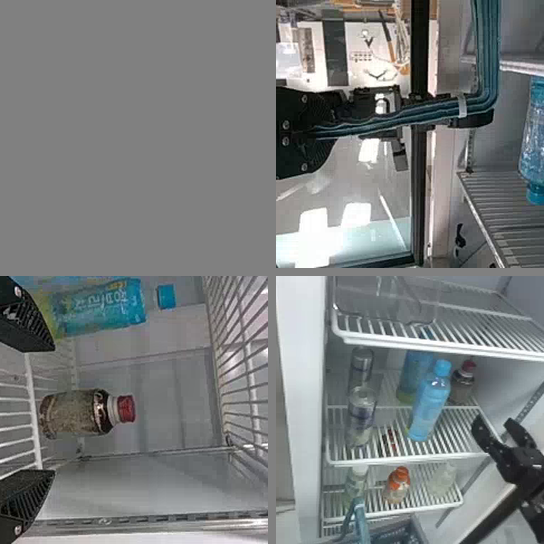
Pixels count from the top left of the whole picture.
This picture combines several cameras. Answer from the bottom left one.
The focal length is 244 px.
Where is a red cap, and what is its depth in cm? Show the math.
Pixel: (126, 409)
Opposite edges: (125, 396), (128, 421)
Span in pixels = sqrt((128 - 125)^2 + (421 - 396)^2) = 25 px
Physical span ≈ 3.5 cm
Distance = focal length * physical span / span in pixels = 244 * 3.5 / 25 = 34.2 cm
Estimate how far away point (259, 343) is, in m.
0.455
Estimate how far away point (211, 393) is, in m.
0.473
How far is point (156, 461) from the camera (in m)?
0.392
